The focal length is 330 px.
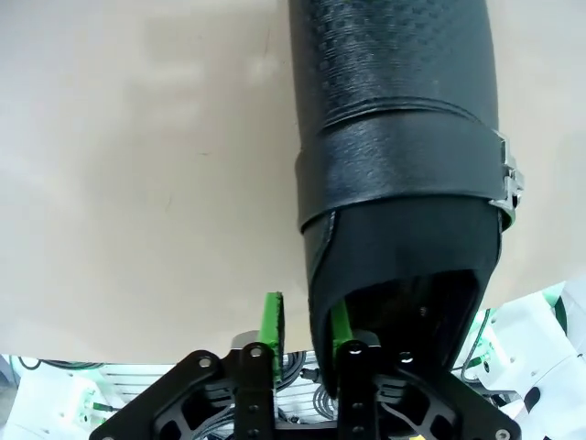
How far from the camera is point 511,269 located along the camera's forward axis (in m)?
0.218

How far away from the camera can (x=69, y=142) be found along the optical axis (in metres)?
0.143

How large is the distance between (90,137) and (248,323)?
0.496ft

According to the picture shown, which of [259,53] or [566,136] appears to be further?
[566,136]

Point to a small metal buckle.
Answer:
[510,177]

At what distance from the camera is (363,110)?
8.2 centimetres

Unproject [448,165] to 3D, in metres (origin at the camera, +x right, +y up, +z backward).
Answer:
(0.040, 0.015, -0.078)

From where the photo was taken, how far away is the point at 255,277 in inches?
7.69

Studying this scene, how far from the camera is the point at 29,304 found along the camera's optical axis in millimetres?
194

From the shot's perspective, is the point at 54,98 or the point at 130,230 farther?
the point at 130,230

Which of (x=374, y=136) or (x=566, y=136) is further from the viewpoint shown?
(x=566, y=136)

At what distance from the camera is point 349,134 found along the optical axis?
8.4 cm

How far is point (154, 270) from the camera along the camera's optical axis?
0.187m

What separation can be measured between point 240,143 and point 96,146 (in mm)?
76

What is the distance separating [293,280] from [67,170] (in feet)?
0.485

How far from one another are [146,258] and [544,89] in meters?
0.265

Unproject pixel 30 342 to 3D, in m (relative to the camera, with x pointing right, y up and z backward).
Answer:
(-0.236, -0.107, -0.216)

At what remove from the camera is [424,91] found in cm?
8.1
